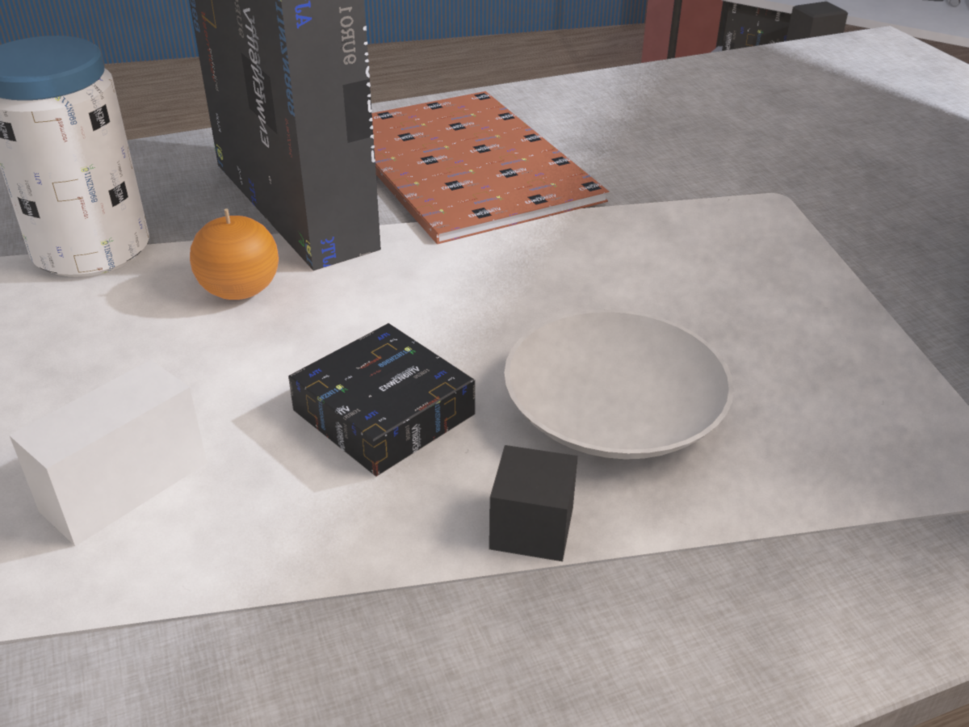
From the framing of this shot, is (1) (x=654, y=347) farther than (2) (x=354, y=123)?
No

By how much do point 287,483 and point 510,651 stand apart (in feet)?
0.539

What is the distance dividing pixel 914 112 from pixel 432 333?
1.904 feet

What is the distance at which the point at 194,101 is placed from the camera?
2.738 metres

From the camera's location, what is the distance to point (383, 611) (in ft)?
1.597

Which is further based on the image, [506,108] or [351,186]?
[506,108]

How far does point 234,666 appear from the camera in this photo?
1.514 ft

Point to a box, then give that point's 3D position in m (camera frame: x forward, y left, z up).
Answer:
[382,397], at (0.567, 0.059, -0.020)

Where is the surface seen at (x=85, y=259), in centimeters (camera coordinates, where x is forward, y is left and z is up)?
(70.1, 28.3, 7.4)

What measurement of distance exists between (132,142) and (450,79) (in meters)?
2.088

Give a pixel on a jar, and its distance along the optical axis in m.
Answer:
(68, 157), 0.655 m

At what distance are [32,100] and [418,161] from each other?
31.4 cm

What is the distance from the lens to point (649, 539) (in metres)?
0.522

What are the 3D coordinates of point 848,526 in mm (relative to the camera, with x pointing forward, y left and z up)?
(530, -195, -87)

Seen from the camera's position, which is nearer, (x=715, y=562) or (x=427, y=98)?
(x=715, y=562)

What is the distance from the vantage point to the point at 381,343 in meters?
0.607

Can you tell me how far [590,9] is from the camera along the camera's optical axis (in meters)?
3.185

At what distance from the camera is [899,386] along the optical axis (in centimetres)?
62.4

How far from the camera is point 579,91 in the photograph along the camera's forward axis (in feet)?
3.245
